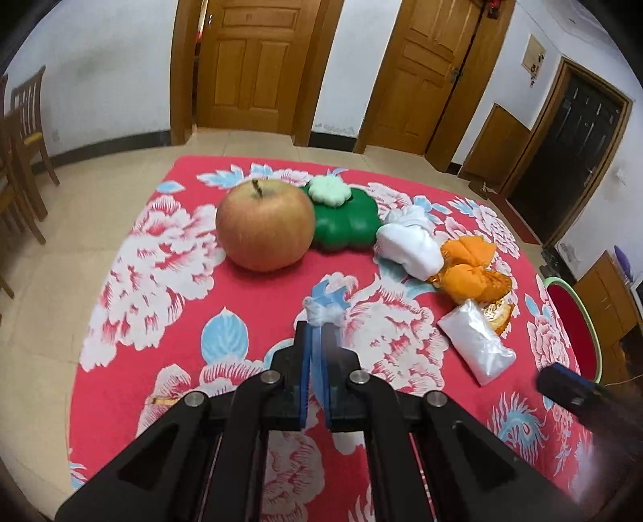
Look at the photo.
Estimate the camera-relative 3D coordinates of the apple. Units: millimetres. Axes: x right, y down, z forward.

(-33, -29, 145)

